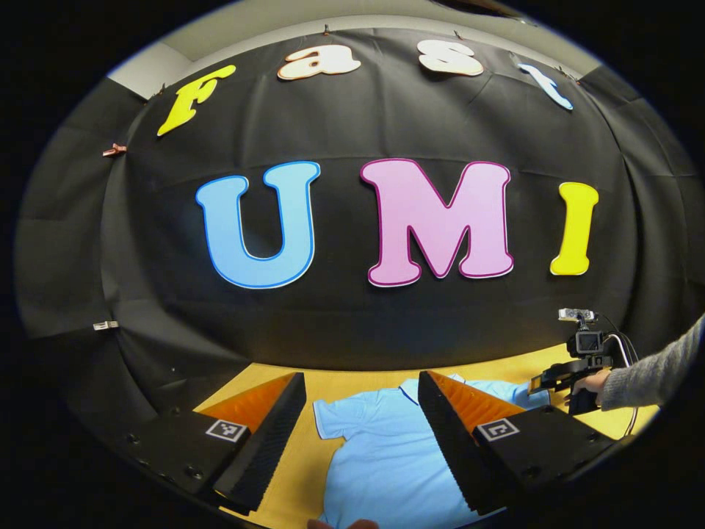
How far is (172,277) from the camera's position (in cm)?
55.1

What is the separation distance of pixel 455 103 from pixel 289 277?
65.2 centimetres

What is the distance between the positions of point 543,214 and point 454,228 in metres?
0.27

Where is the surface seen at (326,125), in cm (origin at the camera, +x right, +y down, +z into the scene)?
(-6.4, -36.9, 45.7)

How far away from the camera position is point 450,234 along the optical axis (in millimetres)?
469

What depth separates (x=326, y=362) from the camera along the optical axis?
2.009 ft

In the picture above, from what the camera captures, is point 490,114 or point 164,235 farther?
point 164,235

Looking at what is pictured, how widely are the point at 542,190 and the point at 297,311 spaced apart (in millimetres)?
723

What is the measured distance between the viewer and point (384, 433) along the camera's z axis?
0.36 meters

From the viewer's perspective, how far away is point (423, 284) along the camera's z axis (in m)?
0.51

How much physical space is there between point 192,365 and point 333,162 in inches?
31.97

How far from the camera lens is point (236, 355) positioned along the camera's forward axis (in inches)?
25.24

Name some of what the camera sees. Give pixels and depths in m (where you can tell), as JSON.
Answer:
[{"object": "wooden table", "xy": [348, 386], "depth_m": 0.564}, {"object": "light blue polo shirt", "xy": [378, 456]}, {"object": "grey sleeve", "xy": [649, 370]}]

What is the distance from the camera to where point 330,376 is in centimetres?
61.5

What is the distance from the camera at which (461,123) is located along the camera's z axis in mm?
430

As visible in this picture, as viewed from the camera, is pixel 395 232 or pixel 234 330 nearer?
pixel 395 232

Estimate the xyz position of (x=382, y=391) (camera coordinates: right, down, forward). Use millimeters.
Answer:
(77, 380, 534)
